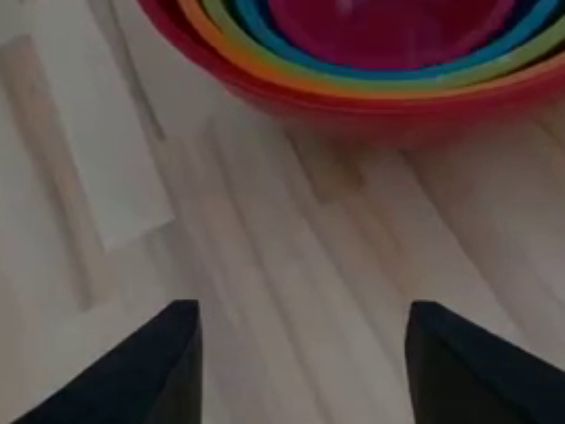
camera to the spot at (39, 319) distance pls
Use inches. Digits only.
13.5
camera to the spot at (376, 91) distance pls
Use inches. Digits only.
9.8
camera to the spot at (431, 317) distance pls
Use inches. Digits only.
3.9
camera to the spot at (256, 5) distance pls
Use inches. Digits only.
13.0
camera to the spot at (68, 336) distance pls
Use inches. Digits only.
13.3
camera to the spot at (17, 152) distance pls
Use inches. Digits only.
15.4
